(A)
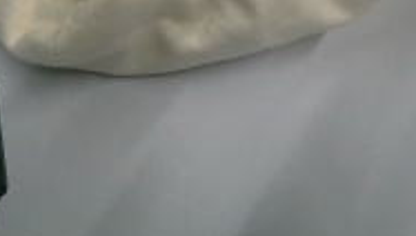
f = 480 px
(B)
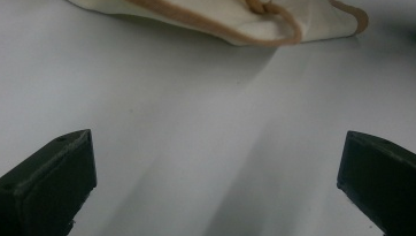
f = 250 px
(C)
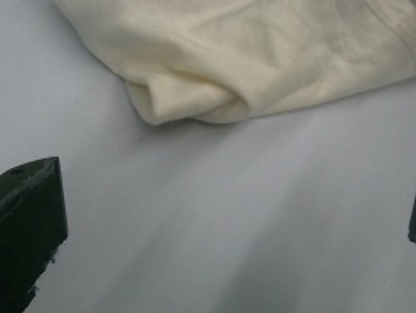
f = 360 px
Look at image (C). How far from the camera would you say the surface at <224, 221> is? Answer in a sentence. The depth of the surface at <224, 221> is 142 millimetres.
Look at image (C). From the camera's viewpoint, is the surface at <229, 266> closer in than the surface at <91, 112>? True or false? True.
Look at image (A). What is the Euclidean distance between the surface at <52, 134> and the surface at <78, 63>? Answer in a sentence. The direct distance between the surface at <52, 134> and the surface at <78, 63> works out to 23 millimetres.
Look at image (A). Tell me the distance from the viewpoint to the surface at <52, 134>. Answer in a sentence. The estimated depth of the surface at <52, 134> from the camera is 143 millimetres.
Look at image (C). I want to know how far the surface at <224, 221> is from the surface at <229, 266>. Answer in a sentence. In the real scene, the surface at <224, 221> and the surface at <229, 266> are separated by 17 millimetres, point to point.
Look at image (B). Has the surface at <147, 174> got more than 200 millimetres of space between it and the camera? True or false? False.
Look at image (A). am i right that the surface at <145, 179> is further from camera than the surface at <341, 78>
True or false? False.
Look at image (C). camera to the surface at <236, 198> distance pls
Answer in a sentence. The surface at <236, 198> appears at a camera distance of 148 millimetres.
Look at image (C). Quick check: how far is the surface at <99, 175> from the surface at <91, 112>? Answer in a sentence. Taking depth into account, the surface at <99, 175> and the surface at <91, 112> are 32 millimetres apart.
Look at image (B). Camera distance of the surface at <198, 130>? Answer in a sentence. The camera sees the surface at <198, 130> at a depth of 148 millimetres.
